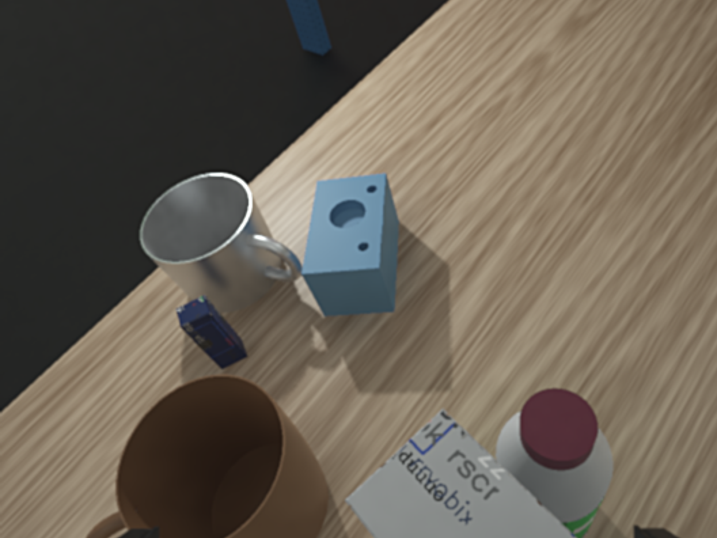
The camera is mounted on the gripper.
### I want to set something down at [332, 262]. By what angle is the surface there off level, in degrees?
0

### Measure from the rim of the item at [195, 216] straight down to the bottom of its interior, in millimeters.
72

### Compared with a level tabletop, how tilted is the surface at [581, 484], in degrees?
65

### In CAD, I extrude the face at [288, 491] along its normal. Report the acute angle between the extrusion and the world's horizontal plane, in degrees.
1

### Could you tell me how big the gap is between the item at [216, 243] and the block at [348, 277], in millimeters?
9

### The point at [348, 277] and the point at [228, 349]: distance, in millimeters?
110

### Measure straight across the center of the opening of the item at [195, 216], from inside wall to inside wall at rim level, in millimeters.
90

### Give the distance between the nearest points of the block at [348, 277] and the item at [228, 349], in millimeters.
68

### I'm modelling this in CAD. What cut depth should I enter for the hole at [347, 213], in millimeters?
10

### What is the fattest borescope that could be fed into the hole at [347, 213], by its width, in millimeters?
29

